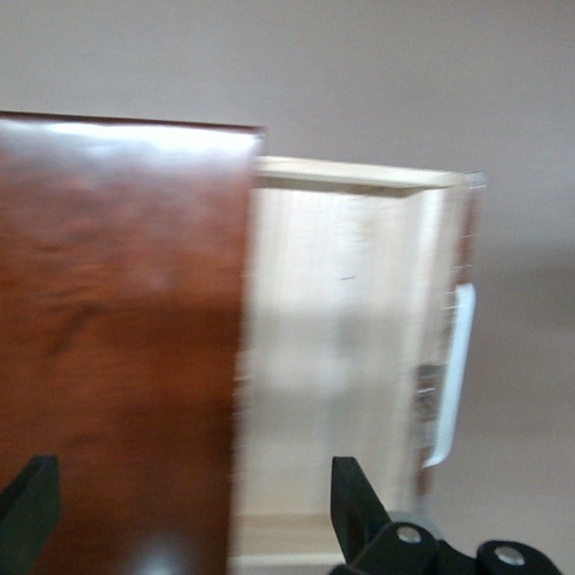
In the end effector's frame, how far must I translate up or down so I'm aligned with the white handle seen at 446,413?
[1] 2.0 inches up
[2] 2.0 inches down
2
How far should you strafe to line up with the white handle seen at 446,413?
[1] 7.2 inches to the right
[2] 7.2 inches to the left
1
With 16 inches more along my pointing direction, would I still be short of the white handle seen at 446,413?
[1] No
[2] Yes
1
